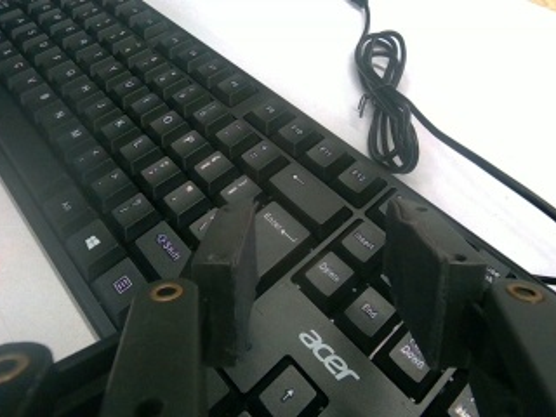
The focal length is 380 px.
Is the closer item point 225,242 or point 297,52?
point 225,242

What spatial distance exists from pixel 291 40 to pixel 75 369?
0.246 m

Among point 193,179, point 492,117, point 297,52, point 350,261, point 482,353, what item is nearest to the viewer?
point 482,353

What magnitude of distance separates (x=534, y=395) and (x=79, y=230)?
0.155 metres

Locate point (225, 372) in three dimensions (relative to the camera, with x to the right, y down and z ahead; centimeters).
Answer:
(-1.7, 5.3, 12.2)

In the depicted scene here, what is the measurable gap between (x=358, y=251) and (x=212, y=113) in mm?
98

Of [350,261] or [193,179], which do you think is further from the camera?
[193,179]

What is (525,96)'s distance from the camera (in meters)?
0.220

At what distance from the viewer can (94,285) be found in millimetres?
139

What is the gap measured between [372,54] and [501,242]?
0.457ft

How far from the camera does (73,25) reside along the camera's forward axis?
239mm

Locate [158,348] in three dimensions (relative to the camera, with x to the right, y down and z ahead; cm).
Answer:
(-1.8, 2.1, 5.7)

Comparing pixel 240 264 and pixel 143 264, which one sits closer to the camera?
pixel 240 264

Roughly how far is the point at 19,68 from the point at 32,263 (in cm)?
12.1

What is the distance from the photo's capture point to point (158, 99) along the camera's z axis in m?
0.193

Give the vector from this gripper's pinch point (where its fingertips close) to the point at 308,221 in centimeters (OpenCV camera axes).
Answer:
(0.0, -0.1, 3.7)

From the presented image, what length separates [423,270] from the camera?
7.7 cm

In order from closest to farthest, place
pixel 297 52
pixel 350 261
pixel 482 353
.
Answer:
1. pixel 482 353
2. pixel 350 261
3. pixel 297 52

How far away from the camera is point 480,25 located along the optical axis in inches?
10.49

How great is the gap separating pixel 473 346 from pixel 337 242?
2.95 inches

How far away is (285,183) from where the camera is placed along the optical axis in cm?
15.8

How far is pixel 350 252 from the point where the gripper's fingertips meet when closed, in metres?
0.033

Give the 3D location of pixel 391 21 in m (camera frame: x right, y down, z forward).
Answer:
(0.083, -0.136, 0.270)

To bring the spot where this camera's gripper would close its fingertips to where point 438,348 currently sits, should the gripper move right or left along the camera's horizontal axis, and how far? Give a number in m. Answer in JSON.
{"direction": "right", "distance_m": 0.020}

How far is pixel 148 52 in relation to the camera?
8.60 inches

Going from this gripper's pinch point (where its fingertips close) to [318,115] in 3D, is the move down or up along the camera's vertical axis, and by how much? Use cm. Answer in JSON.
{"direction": "up", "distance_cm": 5.9}

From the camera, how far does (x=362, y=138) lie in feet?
0.670
